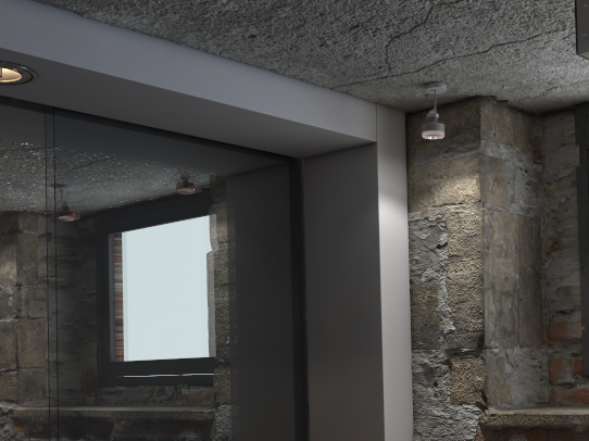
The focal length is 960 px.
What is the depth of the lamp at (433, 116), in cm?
317.5
